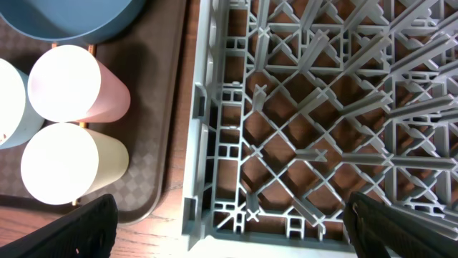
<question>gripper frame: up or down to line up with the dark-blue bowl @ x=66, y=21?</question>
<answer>It's up.</answer>
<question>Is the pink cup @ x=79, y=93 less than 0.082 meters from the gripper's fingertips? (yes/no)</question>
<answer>No</answer>
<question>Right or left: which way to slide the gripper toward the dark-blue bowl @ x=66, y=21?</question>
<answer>Confirmed: left.</answer>
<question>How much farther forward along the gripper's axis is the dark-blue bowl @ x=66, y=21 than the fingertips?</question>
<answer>0.283 meters in the pointing direction.</answer>
